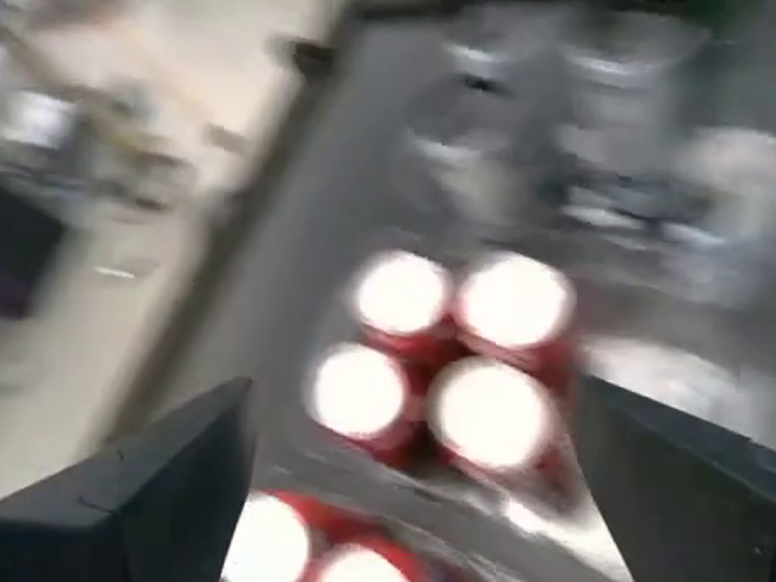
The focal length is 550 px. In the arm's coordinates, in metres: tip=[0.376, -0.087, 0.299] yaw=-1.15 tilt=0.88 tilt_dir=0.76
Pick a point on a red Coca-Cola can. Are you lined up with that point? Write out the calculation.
Red Coca-Cola can: at (365, 401)
Going straight down, the gripper lands at: (555, 532)
Error right in the picture ≈ -0.087 m
Error up in the picture ≈ 0.066 m
Picture right, in the arm's axes = (cos(yaw), sin(yaw)) = (cos(-1.15), sin(-1.15)) = (0.408, -0.913)
Picture up, in the arm's axes = (-sin(yaw), cos(yaw)) = (0.913, 0.408)
Move = error right × picture right + error up × picture up = -0.087 × (0.408, -0.913) + 0.066 × (0.913, 0.408) = (0.025, 0.106) m
Goal = tip + move = (0.376, -0.087) + (0.025, 0.106) = (0.401, 0.019) m
Length of the move = √(0.025² + 0.106²) = 0.109 m
Lined up (within 0.02 m)? 0.109 ≥ 0.02, so no
